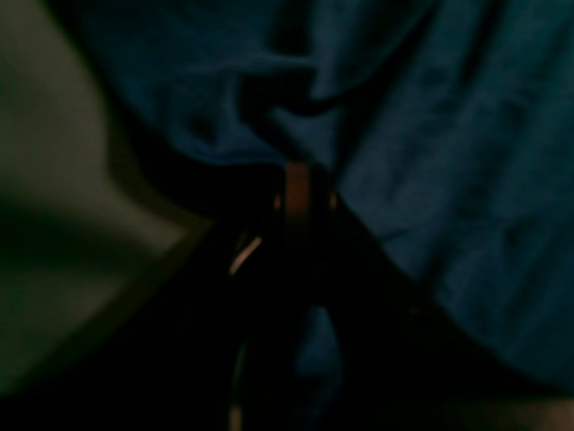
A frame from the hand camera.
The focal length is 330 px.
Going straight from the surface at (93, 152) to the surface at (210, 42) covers 5.0 cm.
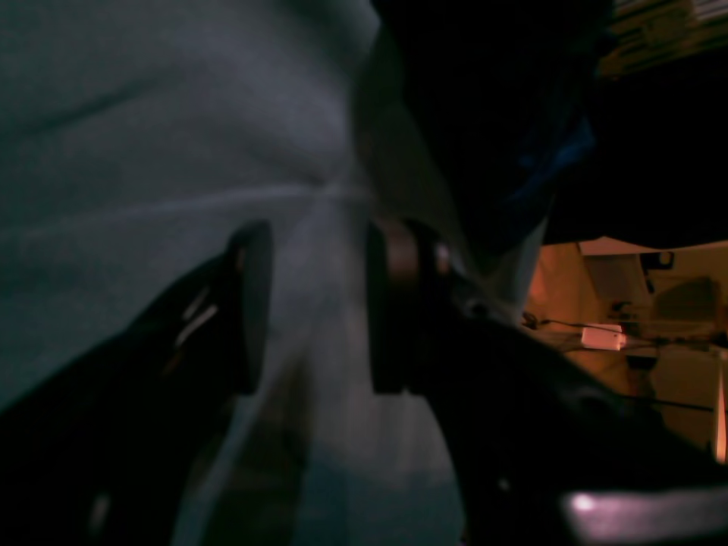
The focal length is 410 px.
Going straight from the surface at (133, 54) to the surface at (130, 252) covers 4.8 cm.
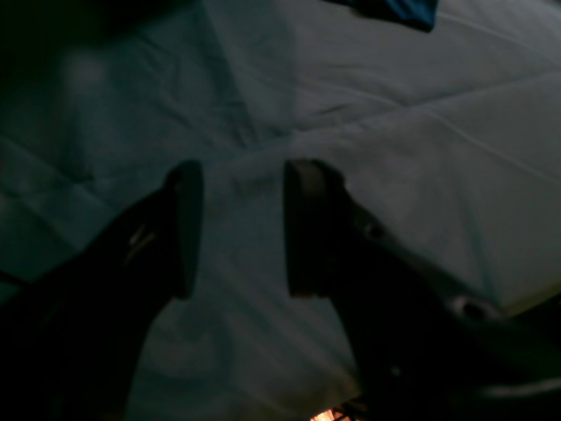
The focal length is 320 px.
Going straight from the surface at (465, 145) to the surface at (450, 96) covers 5.1 cm.
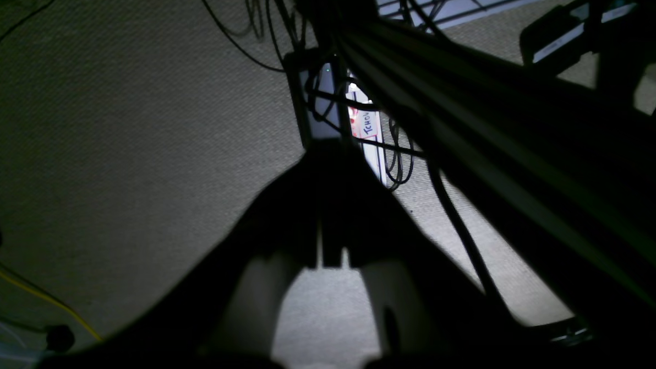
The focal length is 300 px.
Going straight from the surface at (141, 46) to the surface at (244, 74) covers 17.1 cm.
